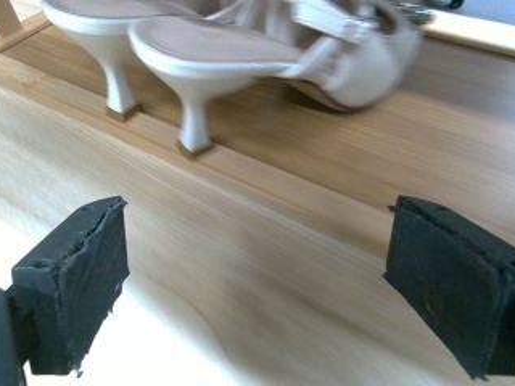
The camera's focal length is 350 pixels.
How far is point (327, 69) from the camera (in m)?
0.17
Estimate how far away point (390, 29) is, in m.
0.18
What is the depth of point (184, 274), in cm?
16.1
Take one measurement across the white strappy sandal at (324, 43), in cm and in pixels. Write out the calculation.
Real size ≈ 12.9 cm
Opposite edges: (169, 86), (409, 21)
Apparent size = √((409 - 169)² + (86 - 21)²) = 249 px
